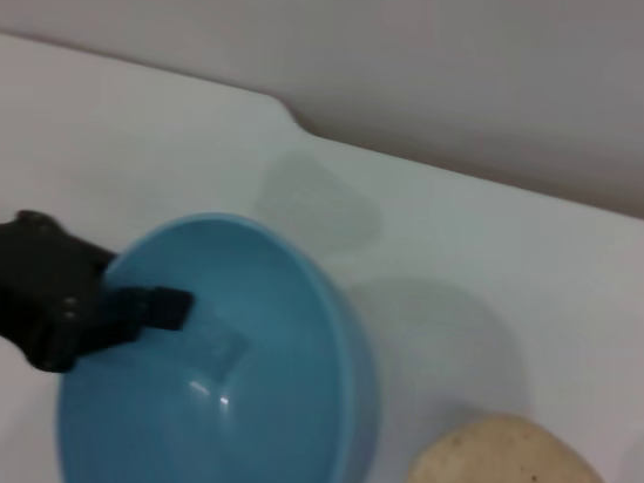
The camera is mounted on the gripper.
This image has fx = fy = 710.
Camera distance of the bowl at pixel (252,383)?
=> Approx. 35.3cm.
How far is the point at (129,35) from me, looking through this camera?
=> Approx. 55.8cm.
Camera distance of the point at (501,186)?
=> Approx. 42.9cm.
